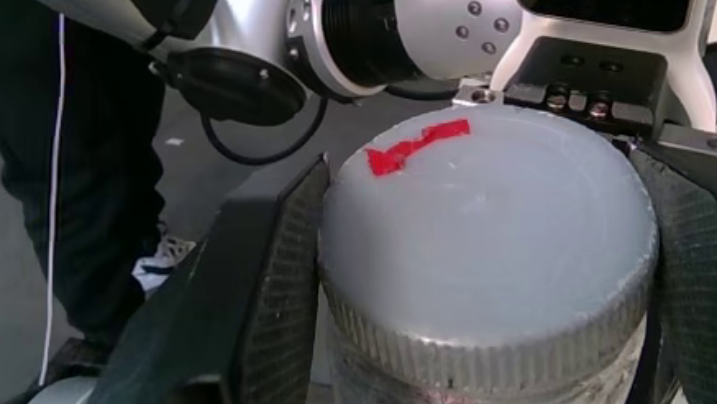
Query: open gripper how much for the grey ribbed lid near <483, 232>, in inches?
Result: 1.8
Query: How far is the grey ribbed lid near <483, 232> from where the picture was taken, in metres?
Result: 0.088
